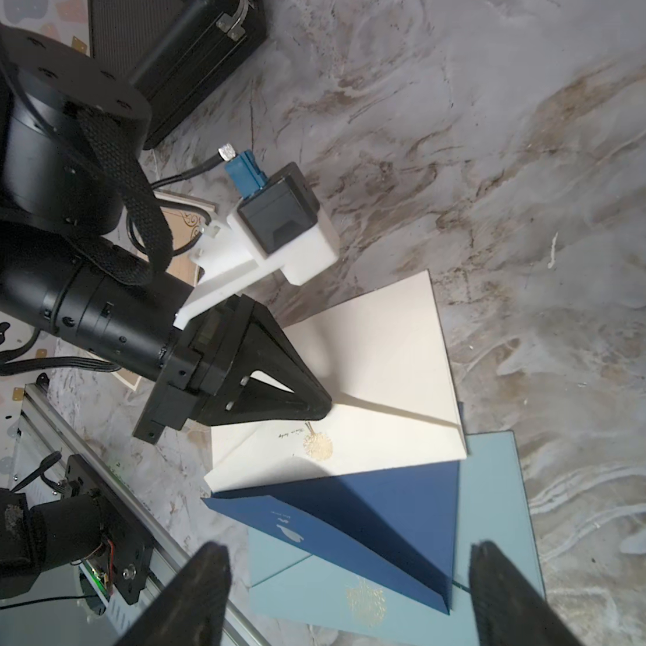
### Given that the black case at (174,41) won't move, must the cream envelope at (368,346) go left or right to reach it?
left

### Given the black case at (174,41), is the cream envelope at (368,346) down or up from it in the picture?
down

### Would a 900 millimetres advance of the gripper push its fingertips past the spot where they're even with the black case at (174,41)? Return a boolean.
True

